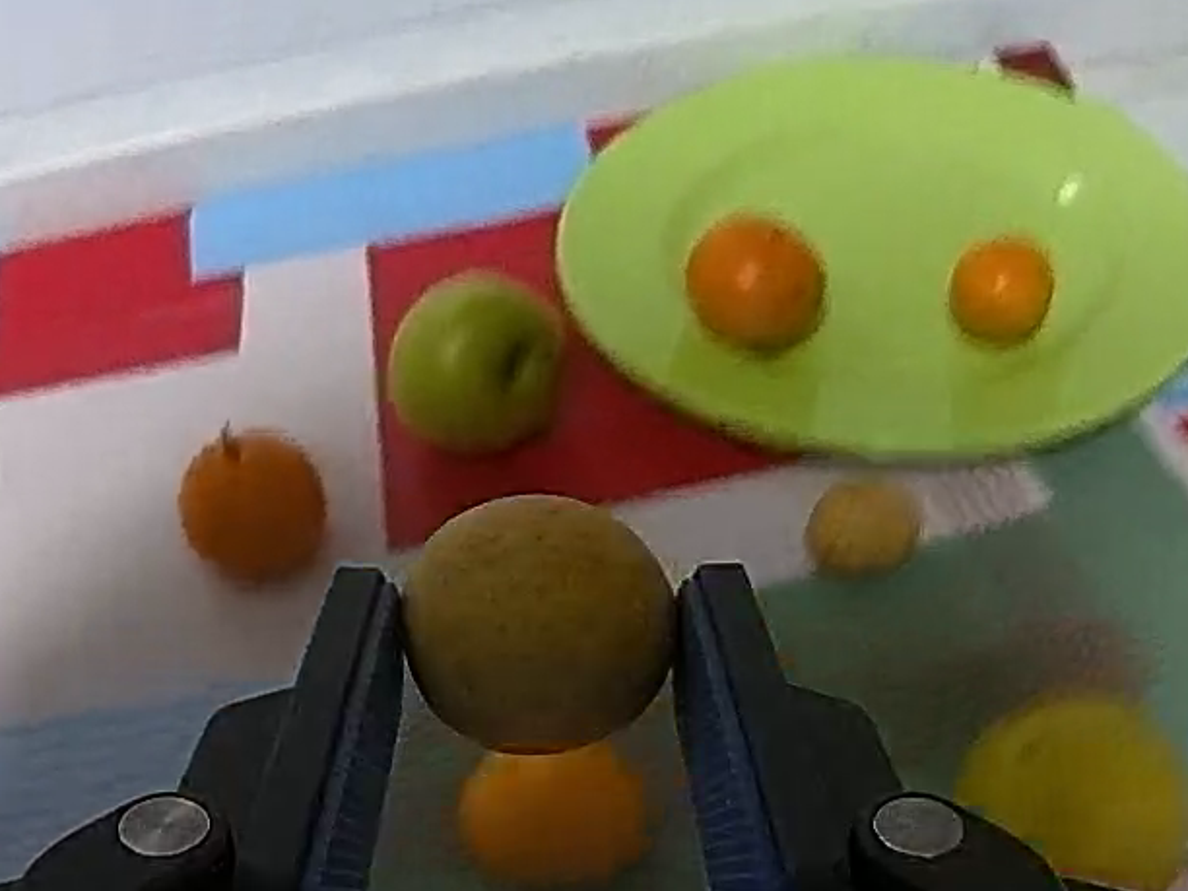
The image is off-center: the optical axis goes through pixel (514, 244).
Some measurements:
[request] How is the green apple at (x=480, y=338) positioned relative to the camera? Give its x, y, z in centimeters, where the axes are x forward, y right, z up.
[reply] [32.2, -1.5, -1.7]
